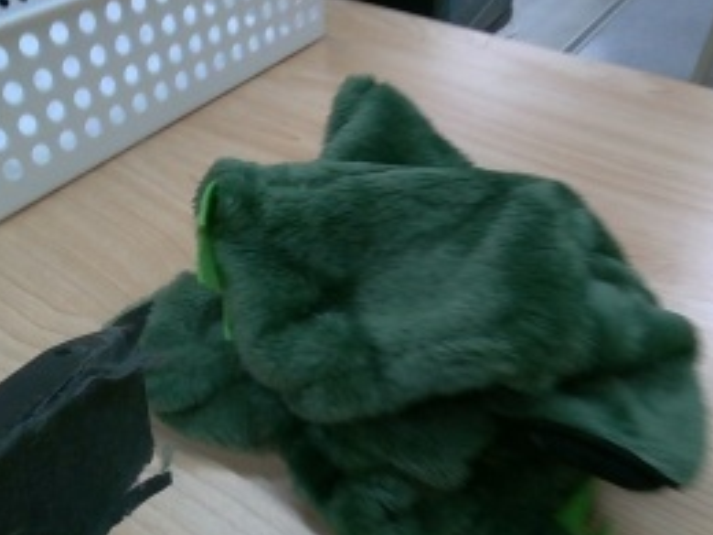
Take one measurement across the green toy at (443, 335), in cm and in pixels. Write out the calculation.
Physical span: about 11.1 cm
Opposite edges: (323, 513), (547, 182)
Apparent span = sqrt((547 - 323)^2 + (513 - 182)^2) = 400 px
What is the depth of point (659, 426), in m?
0.15
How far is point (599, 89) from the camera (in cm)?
37.3
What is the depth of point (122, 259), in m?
0.27
